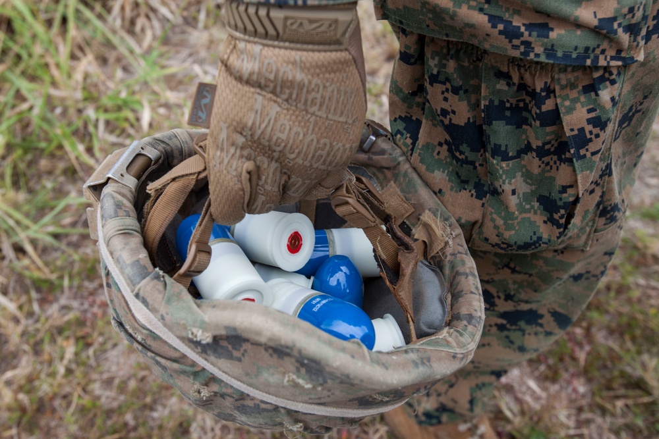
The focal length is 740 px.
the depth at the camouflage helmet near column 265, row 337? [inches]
18.0in, roughly.
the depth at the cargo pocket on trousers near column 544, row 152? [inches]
22.3in, roughly.
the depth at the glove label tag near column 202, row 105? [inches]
21.7in, roughly.
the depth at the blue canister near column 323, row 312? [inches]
21.4in, roughly.
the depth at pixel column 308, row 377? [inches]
18.2in, roughly.
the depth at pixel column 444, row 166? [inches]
24.5in, roughly.
